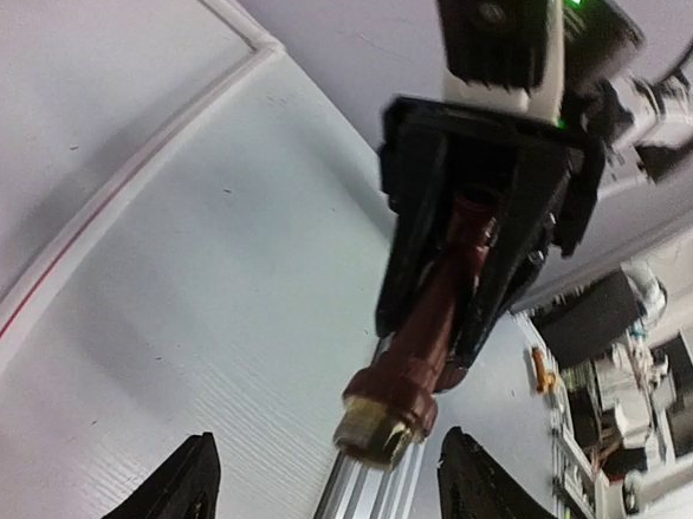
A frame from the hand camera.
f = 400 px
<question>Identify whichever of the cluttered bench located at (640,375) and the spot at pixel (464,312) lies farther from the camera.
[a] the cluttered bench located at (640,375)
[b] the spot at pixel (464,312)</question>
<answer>a</answer>
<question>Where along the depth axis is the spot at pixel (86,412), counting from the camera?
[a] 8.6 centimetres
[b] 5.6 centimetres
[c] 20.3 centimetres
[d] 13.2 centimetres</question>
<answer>c</answer>
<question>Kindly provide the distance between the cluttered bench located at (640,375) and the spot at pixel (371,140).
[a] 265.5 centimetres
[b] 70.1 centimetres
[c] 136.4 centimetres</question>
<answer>a</answer>
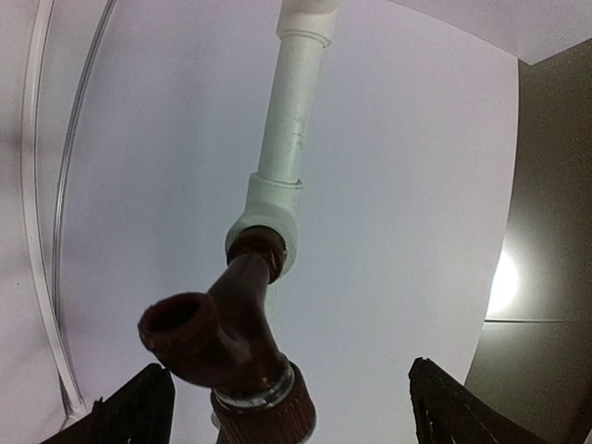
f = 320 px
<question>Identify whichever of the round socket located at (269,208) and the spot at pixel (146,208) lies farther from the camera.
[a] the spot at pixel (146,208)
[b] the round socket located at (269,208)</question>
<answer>a</answer>
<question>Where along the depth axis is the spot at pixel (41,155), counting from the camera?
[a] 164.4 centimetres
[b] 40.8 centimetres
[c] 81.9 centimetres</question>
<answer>b</answer>
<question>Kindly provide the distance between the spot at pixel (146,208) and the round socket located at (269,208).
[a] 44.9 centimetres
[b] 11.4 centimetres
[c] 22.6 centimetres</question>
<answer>a</answer>
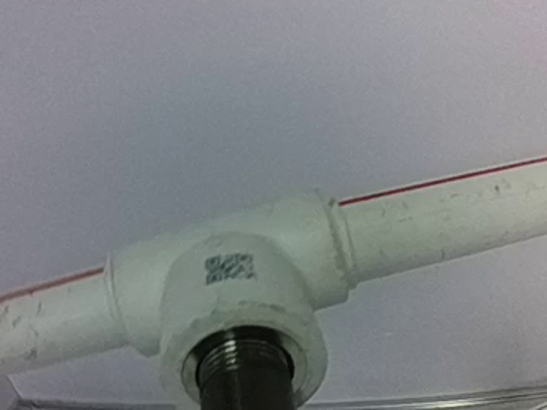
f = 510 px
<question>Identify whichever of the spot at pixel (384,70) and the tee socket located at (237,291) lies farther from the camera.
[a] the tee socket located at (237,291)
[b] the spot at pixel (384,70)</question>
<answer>b</answer>
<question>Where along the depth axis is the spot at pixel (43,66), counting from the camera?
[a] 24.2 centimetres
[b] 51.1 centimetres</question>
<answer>b</answer>
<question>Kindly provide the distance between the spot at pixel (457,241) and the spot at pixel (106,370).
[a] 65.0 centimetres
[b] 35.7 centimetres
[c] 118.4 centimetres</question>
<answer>a</answer>
